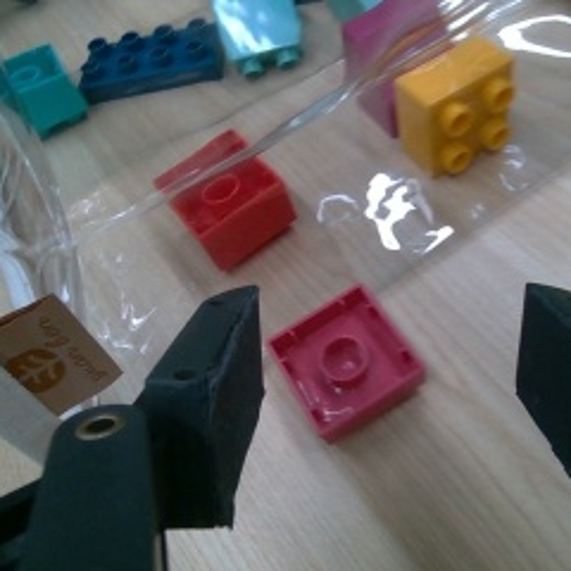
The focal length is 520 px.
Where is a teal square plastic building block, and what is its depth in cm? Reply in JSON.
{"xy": [48, 96], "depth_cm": 21.5}
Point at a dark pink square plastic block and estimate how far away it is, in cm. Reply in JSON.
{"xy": [353, 367], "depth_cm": 13.9}
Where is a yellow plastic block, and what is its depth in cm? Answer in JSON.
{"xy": [457, 91], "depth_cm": 15.1}
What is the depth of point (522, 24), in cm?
21.0
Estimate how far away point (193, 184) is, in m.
0.17
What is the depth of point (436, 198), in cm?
17.3
